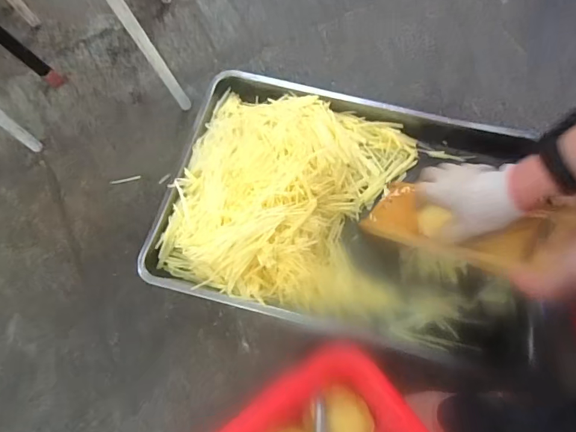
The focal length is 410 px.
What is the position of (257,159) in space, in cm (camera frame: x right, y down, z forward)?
(-4.6, -8.7, 63.7)

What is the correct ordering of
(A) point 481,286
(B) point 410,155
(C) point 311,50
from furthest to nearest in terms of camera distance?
(C) point 311,50 > (B) point 410,155 > (A) point 481,286

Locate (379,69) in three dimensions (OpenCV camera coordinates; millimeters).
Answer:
(169, -268, 746)

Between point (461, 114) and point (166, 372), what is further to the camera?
point (461, 114)

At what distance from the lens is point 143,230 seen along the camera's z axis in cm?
69.1

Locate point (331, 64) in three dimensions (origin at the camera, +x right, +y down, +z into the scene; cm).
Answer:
(8.1, -27.7, 75.1)

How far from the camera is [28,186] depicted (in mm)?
731

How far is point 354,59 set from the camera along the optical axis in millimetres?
756

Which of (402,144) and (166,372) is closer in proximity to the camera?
(166,372)

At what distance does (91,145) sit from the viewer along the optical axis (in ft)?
2.488

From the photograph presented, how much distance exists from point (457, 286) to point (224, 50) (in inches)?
22.99

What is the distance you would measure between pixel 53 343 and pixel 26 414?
3.78 inches

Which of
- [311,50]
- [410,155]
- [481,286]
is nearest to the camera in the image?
[481,286]

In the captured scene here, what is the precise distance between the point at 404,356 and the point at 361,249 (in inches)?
6.54

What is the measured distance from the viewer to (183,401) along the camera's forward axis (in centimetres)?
58.8

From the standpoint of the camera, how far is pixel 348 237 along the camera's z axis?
25.17 inches

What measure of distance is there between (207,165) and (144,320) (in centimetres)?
25.3

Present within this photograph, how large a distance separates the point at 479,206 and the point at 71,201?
640 millimetres

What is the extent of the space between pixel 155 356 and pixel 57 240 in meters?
0.257

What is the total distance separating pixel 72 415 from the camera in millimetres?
597

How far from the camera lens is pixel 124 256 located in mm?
678

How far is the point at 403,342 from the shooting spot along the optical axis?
1.869ft
